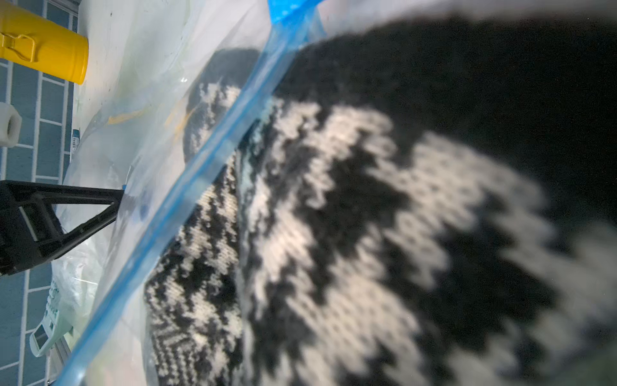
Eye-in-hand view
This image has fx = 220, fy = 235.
Camera-to-pixel <59, 298> range? Tell me briefly.
The range from the camera to pixel <59, 298> is 42.5 centimetres.
Please report the distance between the lens and pixel <145, 30>. Tell me briefly.
Pixel <145, 30> lies at roughly 26.5 centimetres from the camera.
How far does pixel <192, 33> lie from the point of view of this shot? Answer in a sentence.
The estimated depth of pixel <192, 33> from the camera is 20.2 centimetres.
Is the camera more than 1.9 centimetres away from pixel <421, 360>? Yes or no?
Yes.
I want to know how far pixel <84, 29> is from the camera. Tell me briefly.
From the lens, pixel <84, 29> is about 43.7 centimetres away.
